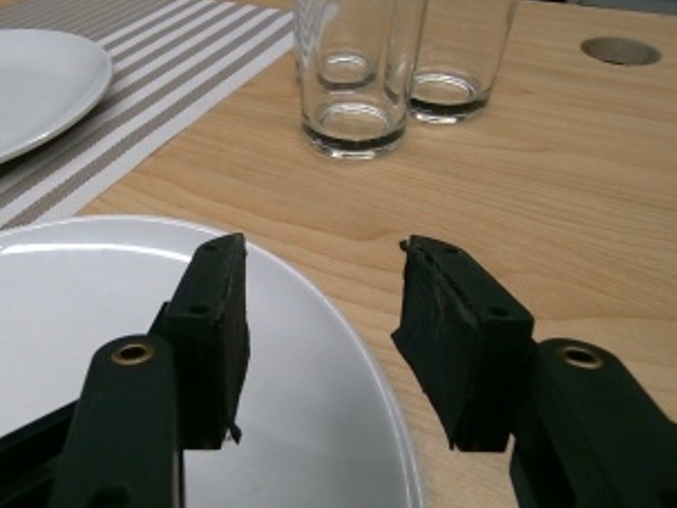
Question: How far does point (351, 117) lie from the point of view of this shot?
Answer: 24.0 cm.

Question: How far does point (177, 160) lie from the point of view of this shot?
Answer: 25.4 cm.

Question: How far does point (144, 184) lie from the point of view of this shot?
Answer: 23.8 cm.

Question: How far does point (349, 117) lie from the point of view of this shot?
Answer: 24.0 cm.

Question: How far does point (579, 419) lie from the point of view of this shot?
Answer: 6.0 cm.

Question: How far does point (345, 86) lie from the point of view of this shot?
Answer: 22.9 cm.

